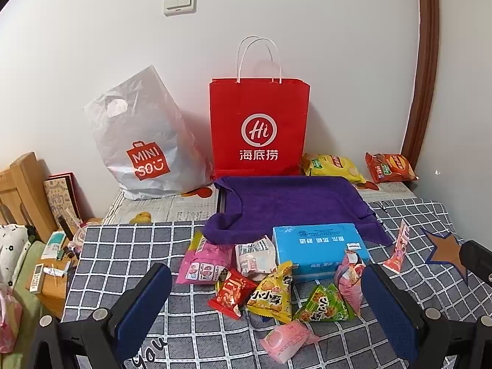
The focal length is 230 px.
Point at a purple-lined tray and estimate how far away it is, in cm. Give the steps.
Pixel: (289, 199)
Opposite edges: (218, 210), (374, 211)
Apparent size = √((374 − 218)² + (211 − 210)²) = 156 px
Actual size ≈ 35.0 cm
Distance = focal length × actual size / apparent size = 230 × 35.0 / 156 = 51.6 cm
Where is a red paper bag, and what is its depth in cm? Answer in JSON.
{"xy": [259, 128], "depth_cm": 51.9}
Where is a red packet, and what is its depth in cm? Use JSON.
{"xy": [234, 291], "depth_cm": 31.1}
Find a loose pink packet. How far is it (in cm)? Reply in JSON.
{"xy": [288, 339], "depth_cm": 25.2}
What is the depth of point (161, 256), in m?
0.38
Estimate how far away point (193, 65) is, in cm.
51.4
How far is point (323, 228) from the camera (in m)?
0.39
